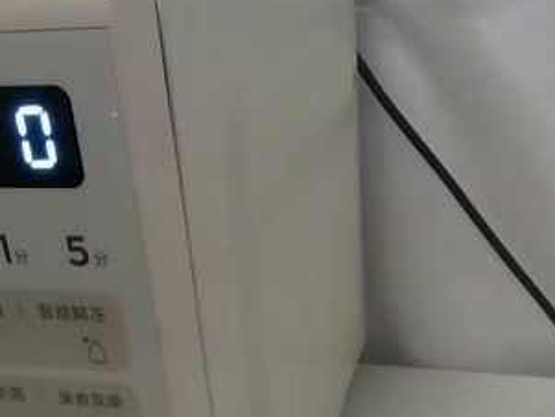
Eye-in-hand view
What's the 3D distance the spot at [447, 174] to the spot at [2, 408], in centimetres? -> Around 31.0 cm.
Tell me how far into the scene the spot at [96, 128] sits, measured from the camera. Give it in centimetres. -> Around 17.4 cm.
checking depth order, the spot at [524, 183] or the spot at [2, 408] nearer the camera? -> The spot at [2, 408].
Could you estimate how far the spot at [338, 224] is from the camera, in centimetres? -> Around 39.3 cm.
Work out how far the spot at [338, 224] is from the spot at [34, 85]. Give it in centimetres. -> Around 23.8 cm.
